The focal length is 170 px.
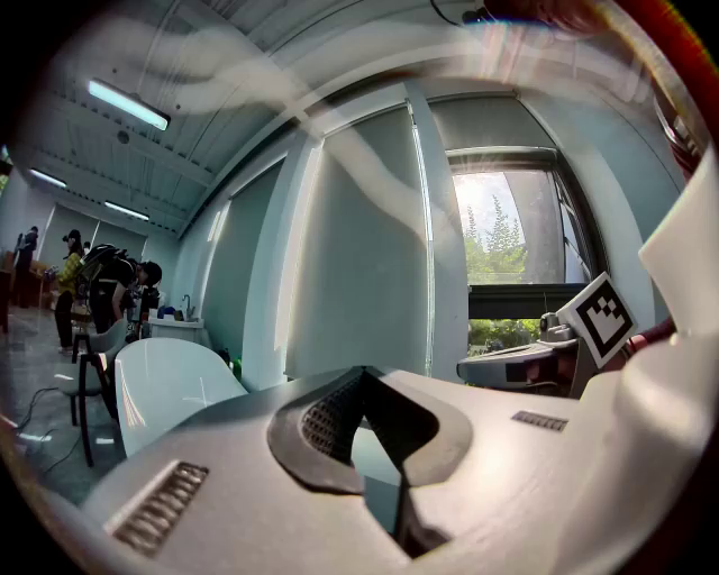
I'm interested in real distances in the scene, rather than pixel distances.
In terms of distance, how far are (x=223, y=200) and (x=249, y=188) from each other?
659mm

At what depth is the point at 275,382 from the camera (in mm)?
831

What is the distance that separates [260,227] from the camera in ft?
4.43

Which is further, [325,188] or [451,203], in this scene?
[325,188]

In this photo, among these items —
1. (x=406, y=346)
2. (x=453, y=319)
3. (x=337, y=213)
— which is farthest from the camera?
(x=337, y=213)

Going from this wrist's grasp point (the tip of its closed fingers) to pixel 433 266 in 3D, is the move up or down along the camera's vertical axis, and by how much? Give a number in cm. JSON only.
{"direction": "up", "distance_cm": 10.9}

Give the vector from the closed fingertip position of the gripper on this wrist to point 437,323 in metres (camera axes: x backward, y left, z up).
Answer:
(-0.314, -0.195, -0.048)

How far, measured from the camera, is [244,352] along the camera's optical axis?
83.3cm

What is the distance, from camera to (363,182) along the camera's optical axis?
0.88m

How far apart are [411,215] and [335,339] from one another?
676mm

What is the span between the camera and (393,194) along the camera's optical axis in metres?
0.78

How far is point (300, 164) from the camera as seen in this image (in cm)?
101.6

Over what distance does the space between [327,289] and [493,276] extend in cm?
79.1

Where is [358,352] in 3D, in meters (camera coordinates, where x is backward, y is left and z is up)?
(-0.707, 0.011, -0.287)

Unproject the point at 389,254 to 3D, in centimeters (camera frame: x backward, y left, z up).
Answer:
(-73.1, -12.2, 14.0)

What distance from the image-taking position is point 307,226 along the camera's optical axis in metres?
1.02

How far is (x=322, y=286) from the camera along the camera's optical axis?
86.4 centimetres

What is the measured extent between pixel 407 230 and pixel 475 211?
0.40 meters

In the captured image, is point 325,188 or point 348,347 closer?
point 348,347

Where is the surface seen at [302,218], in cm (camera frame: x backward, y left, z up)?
(-103.9, 38.6, 44.6)

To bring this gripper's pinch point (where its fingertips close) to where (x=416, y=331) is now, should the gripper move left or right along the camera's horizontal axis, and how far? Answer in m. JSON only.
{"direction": "right", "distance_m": 0.201}

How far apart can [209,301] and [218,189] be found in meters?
1.73

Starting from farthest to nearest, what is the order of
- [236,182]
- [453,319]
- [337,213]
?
[236,182] → [337,213] → [453,319]

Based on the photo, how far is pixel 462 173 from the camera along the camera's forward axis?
77.0 cm

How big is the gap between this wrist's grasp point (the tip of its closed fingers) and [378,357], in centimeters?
60.7

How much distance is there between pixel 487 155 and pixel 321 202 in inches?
39.99

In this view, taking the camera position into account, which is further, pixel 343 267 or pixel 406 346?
pixel 343 267
